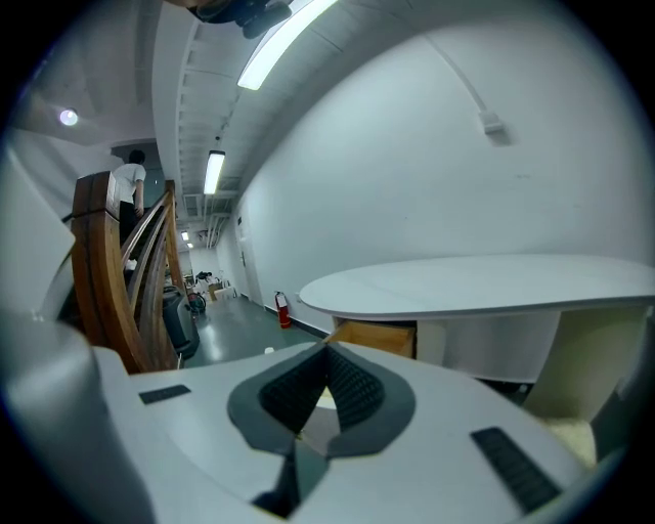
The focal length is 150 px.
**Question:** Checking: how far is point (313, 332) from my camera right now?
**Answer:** 1.593 m.

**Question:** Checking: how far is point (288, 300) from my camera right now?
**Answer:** 1.849 m.

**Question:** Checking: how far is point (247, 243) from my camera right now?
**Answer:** 2.668 m.

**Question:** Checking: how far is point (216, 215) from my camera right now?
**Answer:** 3.289 m.

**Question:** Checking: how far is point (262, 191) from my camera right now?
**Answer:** 1.887 m.

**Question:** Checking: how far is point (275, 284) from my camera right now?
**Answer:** 2.025 m.

